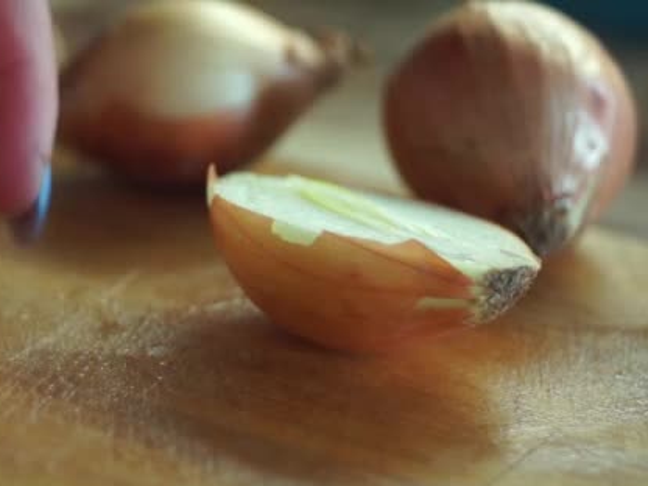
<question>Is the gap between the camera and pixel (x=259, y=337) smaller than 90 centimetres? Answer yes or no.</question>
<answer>Yes.</answer>
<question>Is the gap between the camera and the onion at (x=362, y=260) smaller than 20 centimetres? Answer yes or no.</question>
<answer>No.</answer>
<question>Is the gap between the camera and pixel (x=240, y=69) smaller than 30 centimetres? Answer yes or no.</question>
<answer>No.</answer>
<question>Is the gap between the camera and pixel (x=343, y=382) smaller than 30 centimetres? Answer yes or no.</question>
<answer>No.</answer>
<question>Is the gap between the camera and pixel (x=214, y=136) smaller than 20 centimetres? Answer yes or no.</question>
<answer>No.</answer>
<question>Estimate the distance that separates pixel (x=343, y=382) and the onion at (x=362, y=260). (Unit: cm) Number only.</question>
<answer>2.5</answer>
